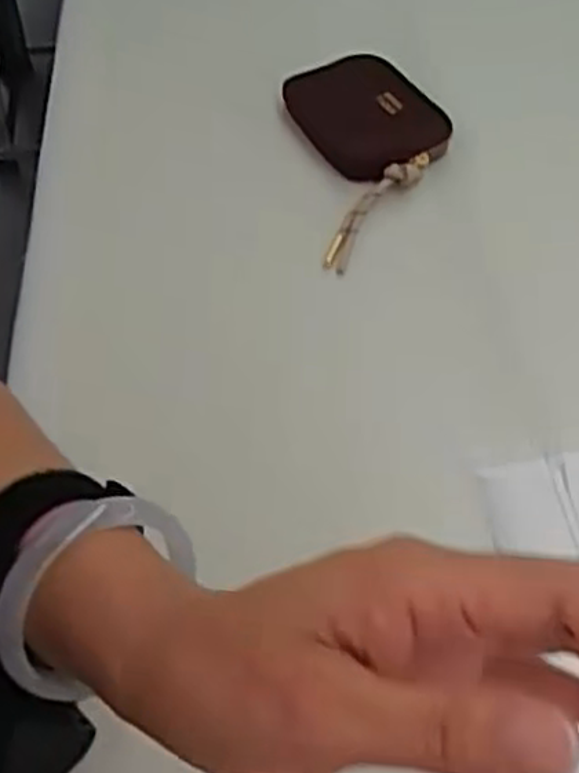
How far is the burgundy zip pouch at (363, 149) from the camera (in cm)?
61.2
